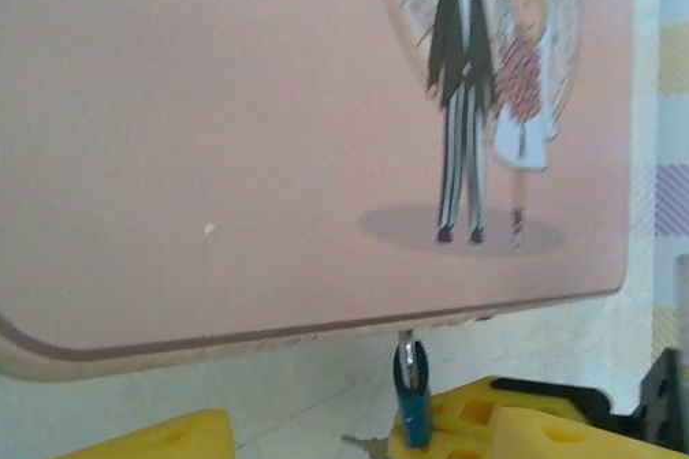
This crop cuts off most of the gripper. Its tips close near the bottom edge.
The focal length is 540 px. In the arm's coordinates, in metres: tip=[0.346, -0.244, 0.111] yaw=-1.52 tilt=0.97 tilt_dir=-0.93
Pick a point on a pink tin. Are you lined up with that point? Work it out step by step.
Pink tin: at (272, 109)
Spot straight below the gripper: (110, 365)
Offset right in the image: about -0.015 m, after correcting for the viewing angle (in raw pixels, the point is right of the landing spot)
Offset up in the image: about 0.055 m
Image right, in the arm's axes = (cos(yaw), sin(yaw)) = (cos(-1.52), sin(-1.52)) = (0.051, -0.999)
Image up, in the arm's axes = (-sin(yaw), cos(yaw)) = (0.999, 0.051)
Move = offset right * image right + offset up * image up = -0.015 * (0.051, -0.999) + 0.055 * (0.999, 0.051) = (0.054, 0.018) m
New position = tip + move = (0.346, -0.244) + (0.054, 0.018) = (0.400, -0.226) m
Distance to move = sqrt(0.054^2 + 0.018^2) = 0.057 m
Lined up (within 0.02 m)? 0.057 >= 0.02, so no
